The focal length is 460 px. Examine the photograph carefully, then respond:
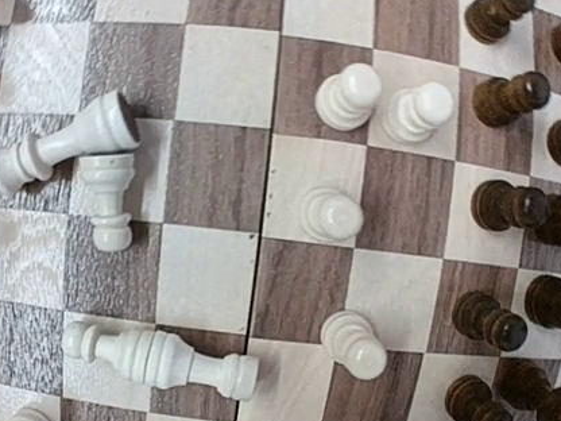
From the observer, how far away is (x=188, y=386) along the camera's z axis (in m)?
0.14

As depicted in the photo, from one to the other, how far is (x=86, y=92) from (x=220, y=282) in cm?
7.1

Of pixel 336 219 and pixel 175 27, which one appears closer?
pixel 336 219

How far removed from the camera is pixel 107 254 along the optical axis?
0.430ft

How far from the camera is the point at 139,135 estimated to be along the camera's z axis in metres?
0.13

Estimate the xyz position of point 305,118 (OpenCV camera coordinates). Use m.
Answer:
(0.008, -0.027, 0.135)

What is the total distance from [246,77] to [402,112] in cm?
4.6

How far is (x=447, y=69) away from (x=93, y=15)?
0.369 feet

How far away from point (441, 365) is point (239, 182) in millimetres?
88

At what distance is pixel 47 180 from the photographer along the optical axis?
0.423 ft

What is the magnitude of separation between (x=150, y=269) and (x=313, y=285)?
0.05 m

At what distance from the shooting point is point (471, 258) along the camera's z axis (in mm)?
141

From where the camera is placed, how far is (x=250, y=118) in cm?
13.4

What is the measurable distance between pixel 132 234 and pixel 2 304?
0.170 ft

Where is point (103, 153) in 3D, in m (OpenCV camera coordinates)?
(-0.048, -0.016, 0.119)

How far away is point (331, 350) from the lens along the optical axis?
0.431ft

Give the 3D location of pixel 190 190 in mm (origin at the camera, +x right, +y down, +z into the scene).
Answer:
(-26, -6, 133)

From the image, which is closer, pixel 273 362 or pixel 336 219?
pixel 336 219

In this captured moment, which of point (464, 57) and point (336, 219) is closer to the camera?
point (336, 219)

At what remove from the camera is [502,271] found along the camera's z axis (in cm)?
14.2

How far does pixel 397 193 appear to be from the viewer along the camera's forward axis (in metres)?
0.14
